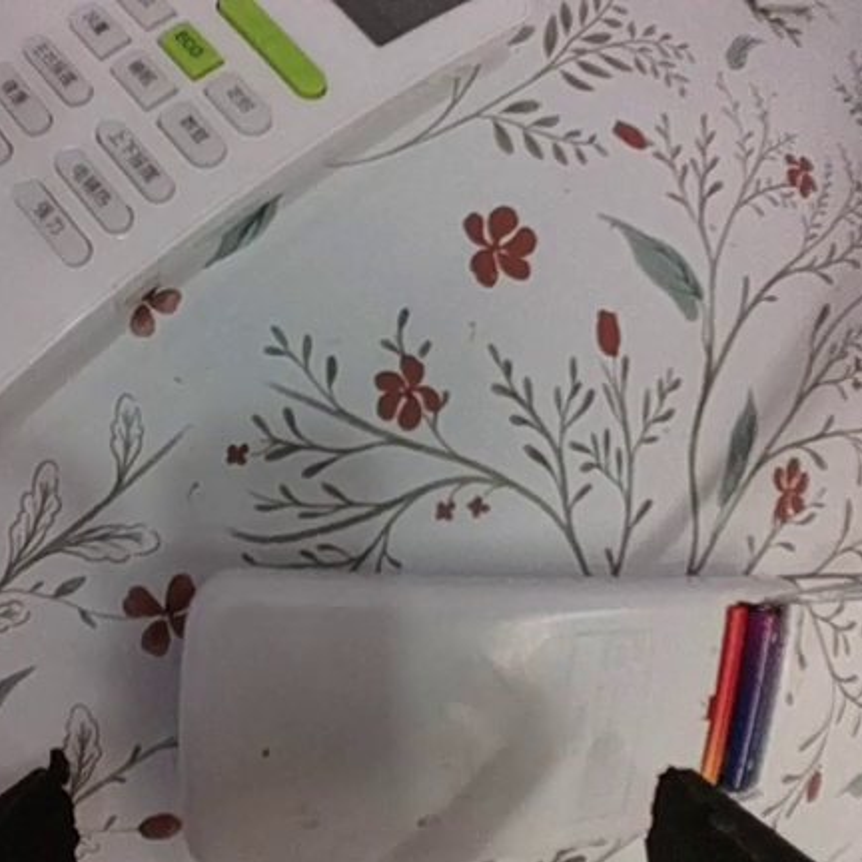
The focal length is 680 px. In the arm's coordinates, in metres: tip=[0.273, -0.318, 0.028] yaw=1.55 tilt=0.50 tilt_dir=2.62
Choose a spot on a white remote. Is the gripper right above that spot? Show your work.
White remote: pixel (74, 164)
Where the gripper would land: (348, 790)
Offset right in the image ≈ -0.042 m
Offset up in the image ≈ 0.099 m
Image right, in the arm's axes = (cos(yaw), sin(yaw)) = (cos(1.55), sin(1.55)) = (0.021, 1.000)
Image up, in the arm's axes = (-sin(yaw), cos(yaw)) = (-1.000, 0.021)
Move = offset right × image right + offset up × image up = -0.042 × (0.021, 1.000) + 0.099 × (-1.000, 0.021) = (-0.100, -0.040) m
Goal = tip + move = (0.273, -0.318) + (-0.100, -0.040) = (0.173, -0.358) m
Distance to move = √((-0.100)² + (-0.040)²) = 0.108 m
Lined up (within 0.02 m)? 0.108 ≥ 0.02, so no
